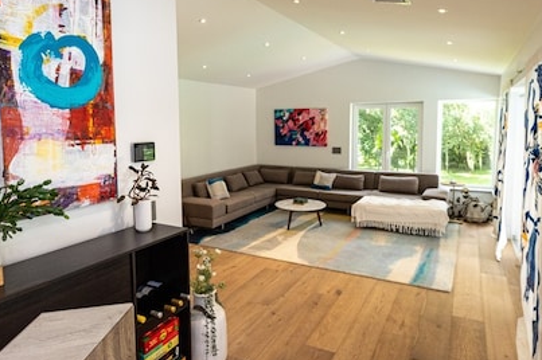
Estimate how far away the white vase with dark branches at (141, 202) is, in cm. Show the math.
Edges: (146, 163), (136, 231)
Real span: about 39.3 cm
Span in pixels = sqrt((146 - 136)^2 + (231 - 163)^2) = 69 px
Focal length: about 380 px
Distance from the camera = focal length * real span / span in pixels = 380 * 39.3 / 69 = 216.4 cm
